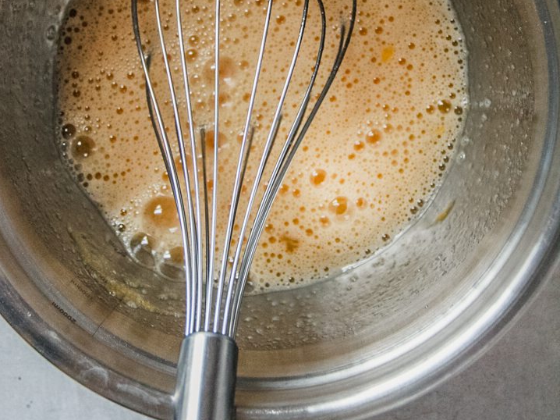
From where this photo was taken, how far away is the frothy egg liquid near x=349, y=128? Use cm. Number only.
46.3
